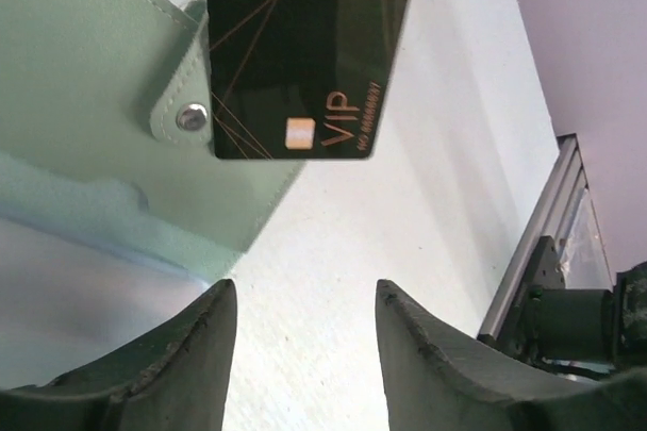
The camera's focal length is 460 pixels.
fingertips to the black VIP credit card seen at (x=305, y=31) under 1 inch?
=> no
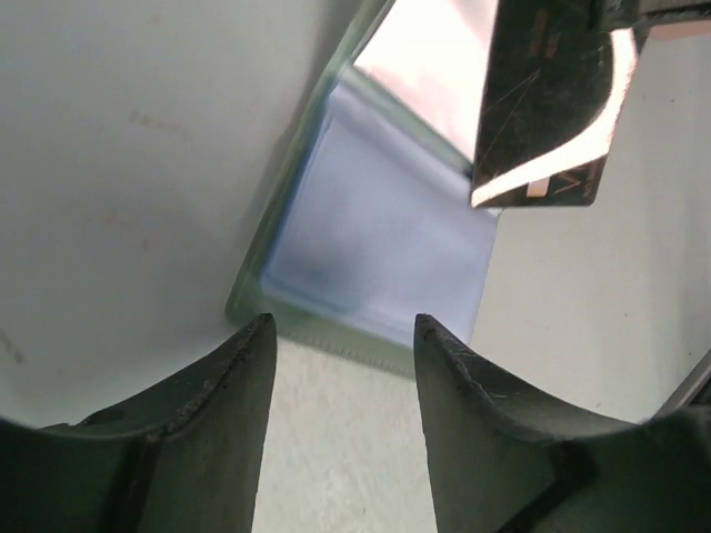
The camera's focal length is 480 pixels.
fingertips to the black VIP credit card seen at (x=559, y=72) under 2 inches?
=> no
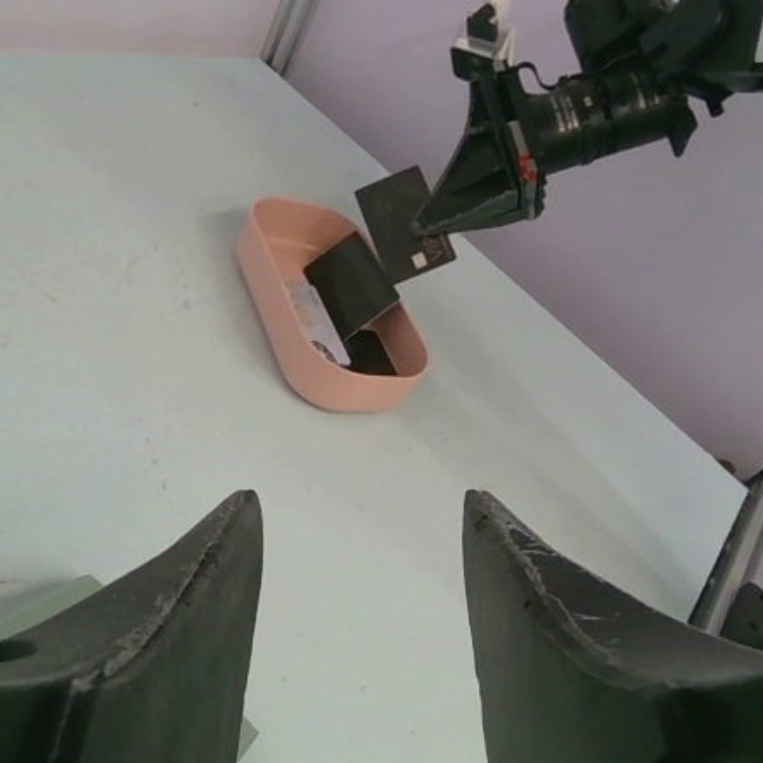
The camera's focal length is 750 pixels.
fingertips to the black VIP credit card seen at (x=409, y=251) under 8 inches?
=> no
